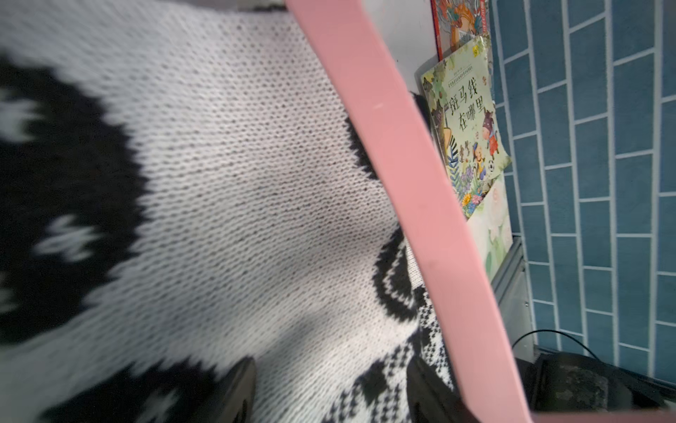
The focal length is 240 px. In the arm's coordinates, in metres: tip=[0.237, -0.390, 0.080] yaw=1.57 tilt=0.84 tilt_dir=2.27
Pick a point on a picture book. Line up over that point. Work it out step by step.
Picture book: at (456, 85)
Spot straight below the gripper: (305, 344)
Error right in the picture ≈ 0.244 m
Error up in the picture ≈ 0.220 m
Picture right, in the arm's axes = (cos(yaw), sin(yaw)) = (cos(1.57), sin(1.57)) = (0.001, 1.000)
Picture up, in the arm's axes = (-sin(yaw), cos(yaw)) = (-1.000, 0.001)
Move = error right × picture right + error up × picture up = 0.244 × (0.001, 1.000) + 0.220 × (-1.000, 0.001) = (-0.220, 0.244) m
Goal = tip + move = (0.237, -0.390) + (-0.220, 0.244) = (0.017, -0.146) m
Length of the move = √((-0.220)² + 0.244²) = 0.329 m
Lined up before moving (within 0.02 m)? 0.329 ≥ 0.02, so no
